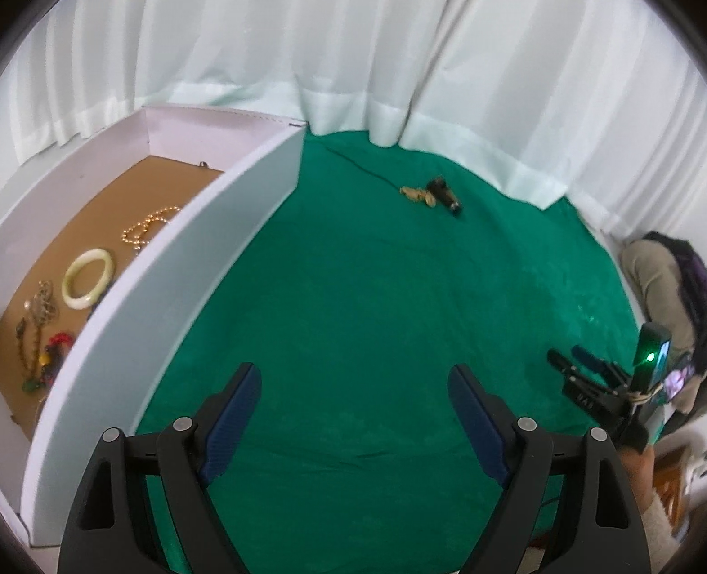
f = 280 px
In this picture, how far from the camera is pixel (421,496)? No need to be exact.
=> 182 millimetres
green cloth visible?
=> yes
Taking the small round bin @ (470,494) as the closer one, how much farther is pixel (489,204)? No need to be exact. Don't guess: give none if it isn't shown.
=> none
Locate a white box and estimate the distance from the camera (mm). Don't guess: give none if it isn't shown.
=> (212,247), 211 millimetres
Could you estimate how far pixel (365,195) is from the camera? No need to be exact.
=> 398 millimetres
